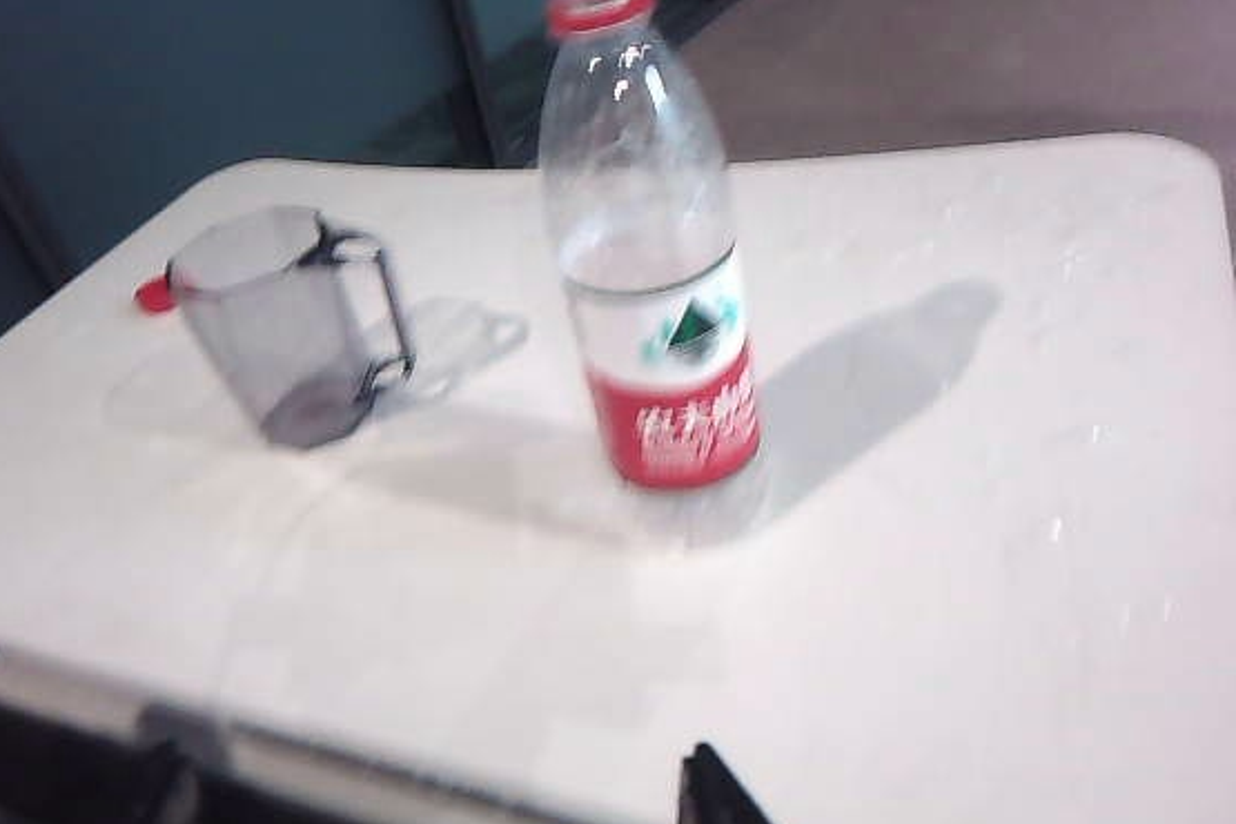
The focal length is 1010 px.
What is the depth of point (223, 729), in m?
0.406
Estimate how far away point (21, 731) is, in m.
0.619
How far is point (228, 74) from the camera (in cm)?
168.3
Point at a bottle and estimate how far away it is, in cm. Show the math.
Pixel: (629, 145)
Edge pixels: (550, 226), (726, 200)
Span in pixels = √((726 - 550)² + (226 - 200)²) = 178 px
Physical span ≈ 5.9 cm
Distance = focal length × physical span / span in pixels = 1010 × 5.9 / 178 = 33.5 cm
